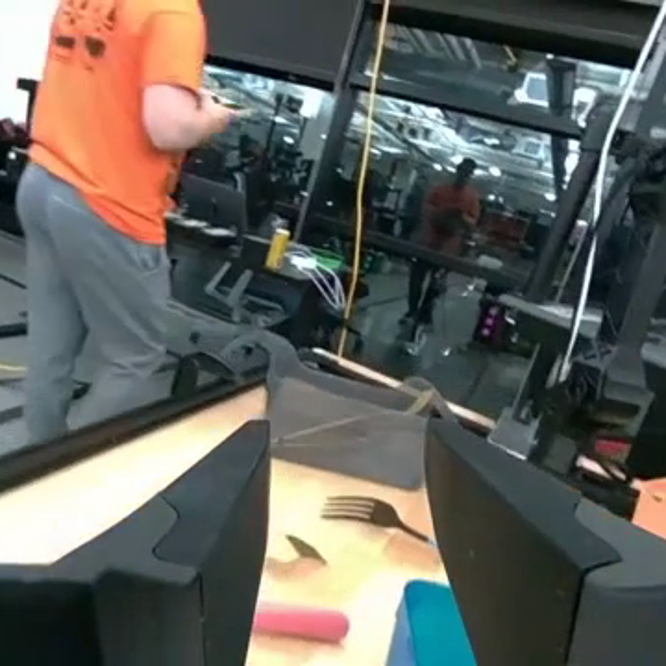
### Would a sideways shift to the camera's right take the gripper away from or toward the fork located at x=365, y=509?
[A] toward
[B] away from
[A]

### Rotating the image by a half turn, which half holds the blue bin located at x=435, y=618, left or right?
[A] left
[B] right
[A]

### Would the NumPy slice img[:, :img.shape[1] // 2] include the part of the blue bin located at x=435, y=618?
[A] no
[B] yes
[A]

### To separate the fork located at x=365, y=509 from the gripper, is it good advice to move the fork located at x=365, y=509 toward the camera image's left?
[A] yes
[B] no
[B]

